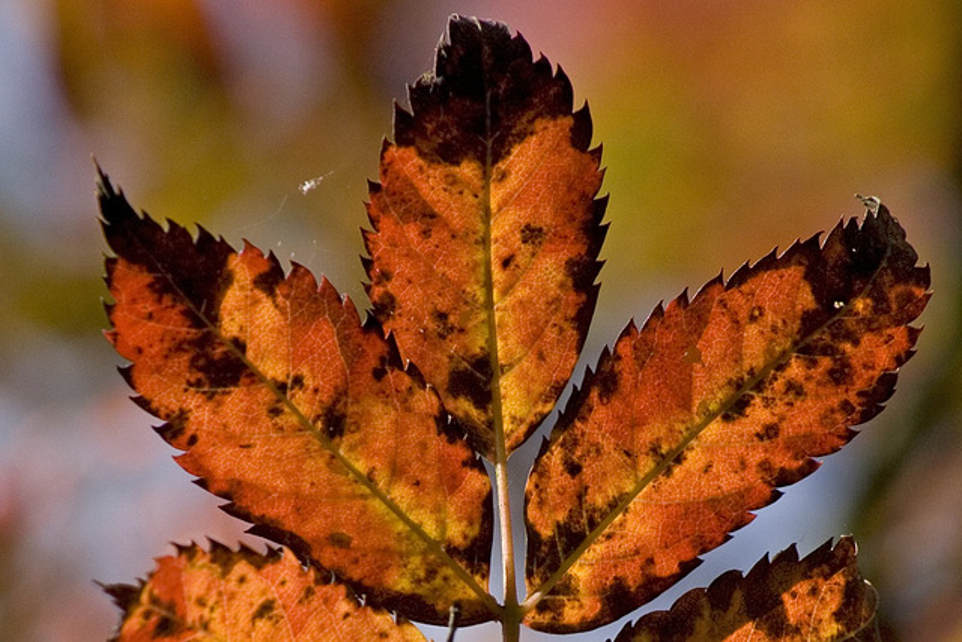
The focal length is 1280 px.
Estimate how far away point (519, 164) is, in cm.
9.0
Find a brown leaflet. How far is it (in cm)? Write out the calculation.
Pixel: (301, 417)
Edges: (99, 197), (490, 603)
Apparent span = √((490 - 99)² + (603 - 197)²) = 564 px
Real span ≈ 3.8 cm
Distance = focal length · real span / apparent span = 1280 · 3.8 / 564 = 8.6 cm
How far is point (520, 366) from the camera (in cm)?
9.3
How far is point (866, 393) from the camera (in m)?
0.088
